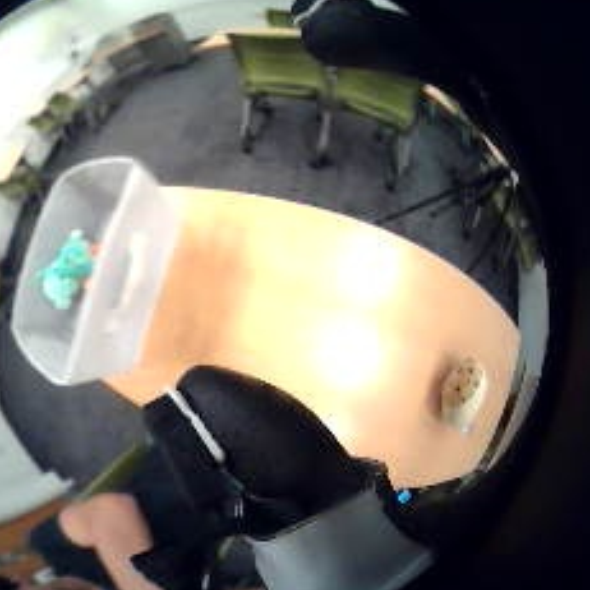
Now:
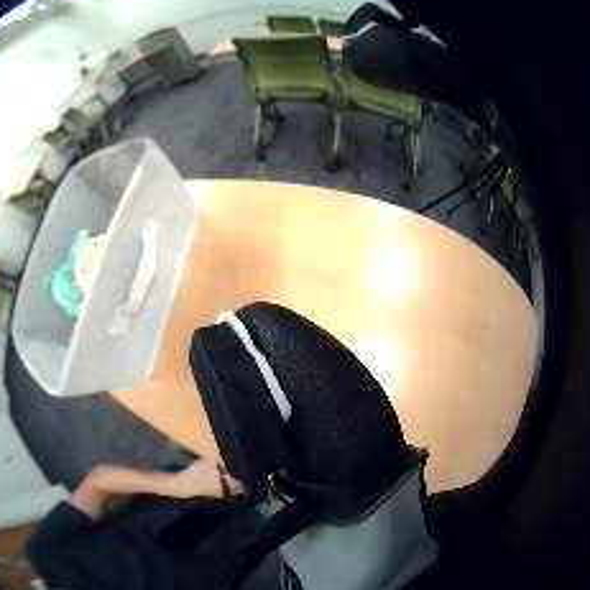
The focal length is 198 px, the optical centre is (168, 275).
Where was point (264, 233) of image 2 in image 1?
[240, 243]
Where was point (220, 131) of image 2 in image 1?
[209, 121]
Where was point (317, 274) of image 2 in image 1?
[285, 282]
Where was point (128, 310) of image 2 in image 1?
[121, 312]
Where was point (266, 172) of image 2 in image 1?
[250, 167]
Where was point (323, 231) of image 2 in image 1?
[293, 243]
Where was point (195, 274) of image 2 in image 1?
[178, 277]
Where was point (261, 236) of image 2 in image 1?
[238, 245]
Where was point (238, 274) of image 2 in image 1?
[216, 279]
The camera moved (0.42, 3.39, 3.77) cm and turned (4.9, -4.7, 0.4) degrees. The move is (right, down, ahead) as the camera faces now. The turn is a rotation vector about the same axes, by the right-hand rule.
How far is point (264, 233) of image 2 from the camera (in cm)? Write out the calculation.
In image 1: (240, 243)
Lens distortion: too large to triangulate
Depth by eye ≈ 27.1 cm
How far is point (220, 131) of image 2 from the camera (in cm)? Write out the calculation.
In image 1: (209, 121)
Lens distortion: too large to triangulate
Depth by eye ≈ 120.6 cm
